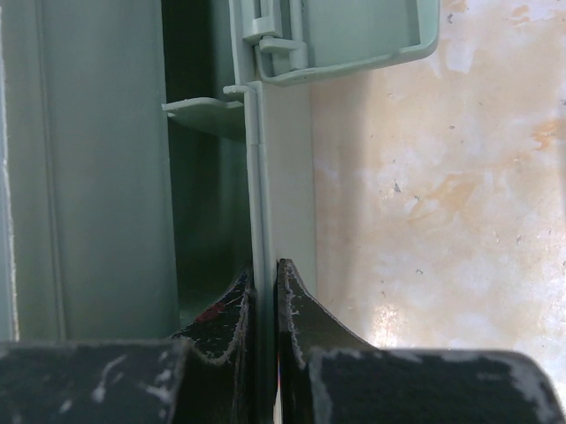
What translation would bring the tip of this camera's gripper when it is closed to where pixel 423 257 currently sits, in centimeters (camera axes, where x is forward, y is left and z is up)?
(5.3, -7.9, -0.3)

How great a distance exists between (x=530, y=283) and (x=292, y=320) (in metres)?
0.15

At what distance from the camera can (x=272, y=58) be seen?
0.292 feet

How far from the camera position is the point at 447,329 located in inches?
7.83

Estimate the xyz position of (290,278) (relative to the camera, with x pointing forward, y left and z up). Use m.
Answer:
(0.118, -0.002, -0.021)

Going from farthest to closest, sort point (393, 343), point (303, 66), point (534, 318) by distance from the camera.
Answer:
point (393, 343) > point (534, 318) > point (303, 66)

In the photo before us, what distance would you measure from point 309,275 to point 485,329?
0.09 m

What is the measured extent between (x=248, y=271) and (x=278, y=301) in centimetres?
2.1

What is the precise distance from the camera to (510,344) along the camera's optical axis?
0.618ft

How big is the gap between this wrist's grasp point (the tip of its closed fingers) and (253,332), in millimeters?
69

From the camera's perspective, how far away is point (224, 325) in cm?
8.4

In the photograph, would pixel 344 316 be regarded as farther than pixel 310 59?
Yes

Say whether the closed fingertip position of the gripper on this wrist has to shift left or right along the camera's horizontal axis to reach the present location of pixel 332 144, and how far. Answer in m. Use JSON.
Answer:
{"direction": "right", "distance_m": 0.033}

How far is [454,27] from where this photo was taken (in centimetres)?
19.1

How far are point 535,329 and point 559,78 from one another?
120mm

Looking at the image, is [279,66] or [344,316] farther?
[344,316]

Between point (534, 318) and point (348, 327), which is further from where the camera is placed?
point (348, 327)

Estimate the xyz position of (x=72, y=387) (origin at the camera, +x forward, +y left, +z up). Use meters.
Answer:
(0.032, 0.018, -0.015)

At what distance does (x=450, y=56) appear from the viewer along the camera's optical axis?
19.3 centimetres

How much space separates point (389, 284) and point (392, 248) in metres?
0.02

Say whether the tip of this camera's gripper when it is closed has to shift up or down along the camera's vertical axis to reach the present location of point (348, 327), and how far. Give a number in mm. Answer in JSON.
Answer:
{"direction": "down", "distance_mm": 45}

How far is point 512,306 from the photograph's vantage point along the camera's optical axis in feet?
0.61

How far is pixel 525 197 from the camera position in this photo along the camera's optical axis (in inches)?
7.22

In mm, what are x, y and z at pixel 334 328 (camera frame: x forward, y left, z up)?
(83, -11, -25)

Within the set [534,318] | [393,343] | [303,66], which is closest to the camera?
[303,66]

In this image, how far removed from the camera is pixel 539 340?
0.18m
